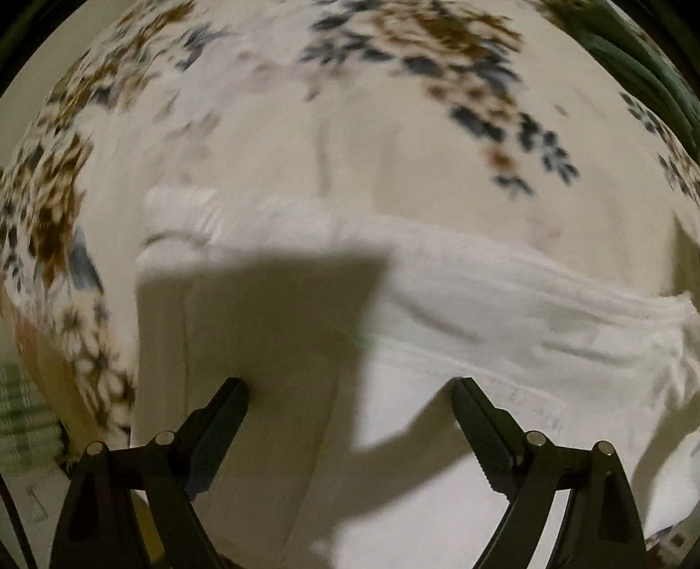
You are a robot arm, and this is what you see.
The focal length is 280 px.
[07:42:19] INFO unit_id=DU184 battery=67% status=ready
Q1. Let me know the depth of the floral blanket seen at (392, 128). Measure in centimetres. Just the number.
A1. 10.3

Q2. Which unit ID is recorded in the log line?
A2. The unit ID recorded is DU184.

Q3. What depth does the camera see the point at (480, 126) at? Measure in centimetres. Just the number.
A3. 10.3

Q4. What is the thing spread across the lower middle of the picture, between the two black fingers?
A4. A piece of white cloth

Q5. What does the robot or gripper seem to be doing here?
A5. It seems to be handling a white cloth item laid on a bed or similar soft surface, perhaps to fold or pick it up.

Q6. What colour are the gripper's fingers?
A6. The gripper's fingers are black.

